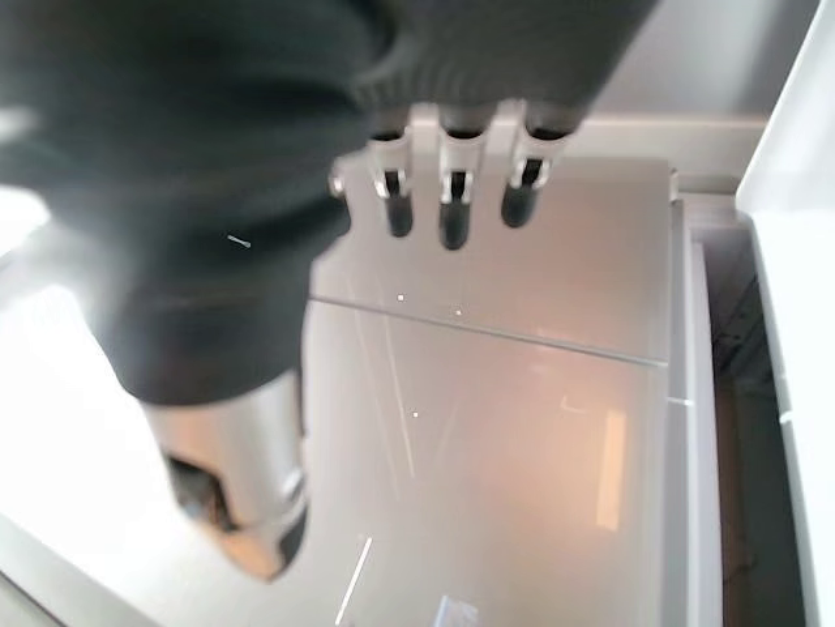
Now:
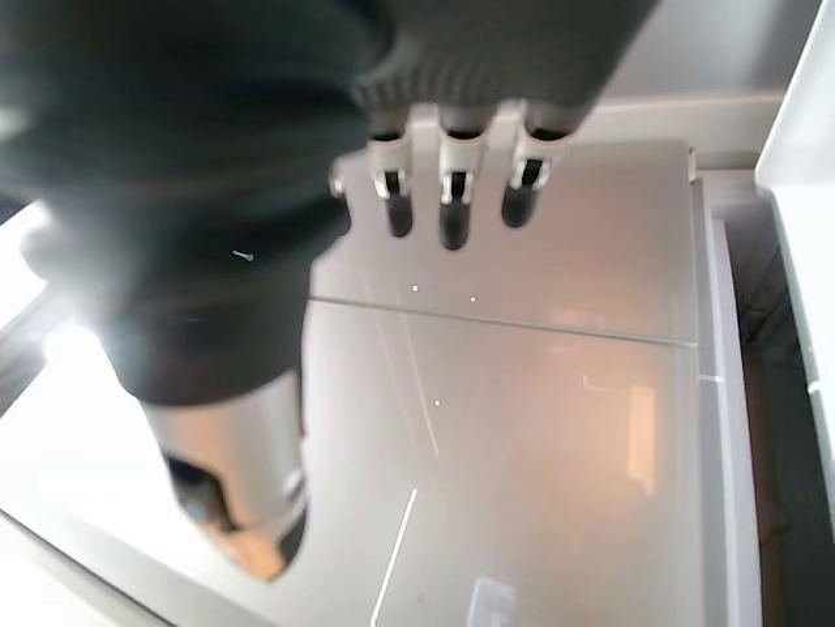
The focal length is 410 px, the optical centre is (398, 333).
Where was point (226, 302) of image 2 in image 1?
on the gripper
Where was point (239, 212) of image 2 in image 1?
on the gripper
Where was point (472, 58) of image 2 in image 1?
on the gripper
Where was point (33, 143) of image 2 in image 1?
on the gripper
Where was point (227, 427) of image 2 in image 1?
on the gripper
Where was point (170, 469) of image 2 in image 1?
on the gripper
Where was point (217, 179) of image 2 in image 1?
on the gripper
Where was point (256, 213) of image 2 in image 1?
on the gripper
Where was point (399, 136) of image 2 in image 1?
on the gripper
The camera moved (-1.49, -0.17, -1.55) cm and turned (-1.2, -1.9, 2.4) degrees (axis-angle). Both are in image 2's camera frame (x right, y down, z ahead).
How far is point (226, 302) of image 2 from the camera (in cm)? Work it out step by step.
Match in image 1: it moves with the camera, so can't triangulate
Estimated depth ≈ 7.1 cm
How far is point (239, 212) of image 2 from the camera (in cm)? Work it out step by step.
Match in image 1: it moves with the camera, so can't triangulate
Estimated depth ≈ 6.5 cm
